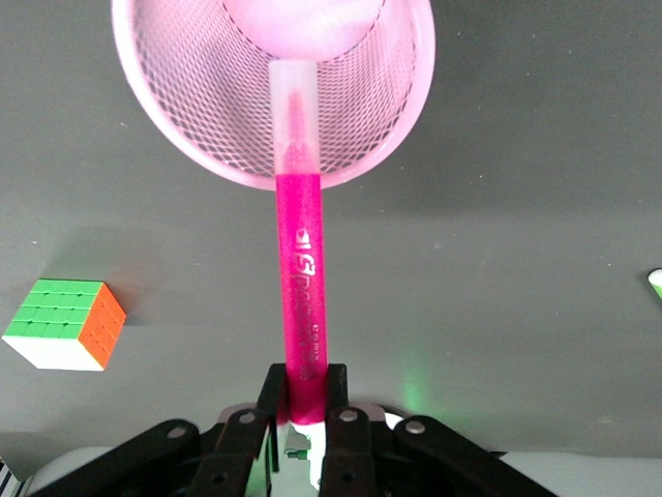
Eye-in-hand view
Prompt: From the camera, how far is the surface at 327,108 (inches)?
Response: ~6.6 in

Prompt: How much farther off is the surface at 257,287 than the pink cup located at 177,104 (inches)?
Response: ~9.0 in

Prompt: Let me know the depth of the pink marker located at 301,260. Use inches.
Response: ~5.2 in

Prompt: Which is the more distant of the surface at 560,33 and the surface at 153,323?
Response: The surface at 153,323

